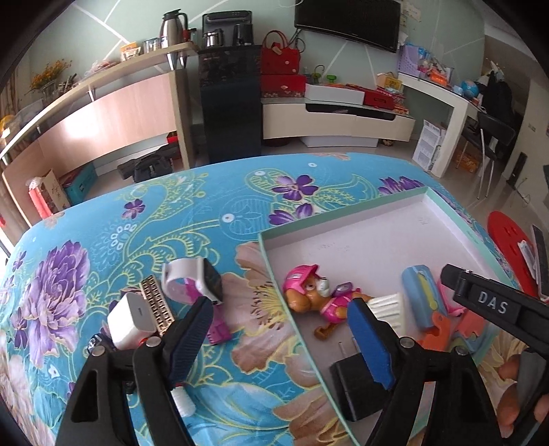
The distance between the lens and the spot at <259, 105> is 98.9cm.
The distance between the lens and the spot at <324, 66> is 115.6cm.
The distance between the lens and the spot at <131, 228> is 24.1cm.
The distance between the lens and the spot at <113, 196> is 28.8cm.
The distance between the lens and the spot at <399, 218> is 26.6cm.
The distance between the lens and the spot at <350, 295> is 17.0cm.
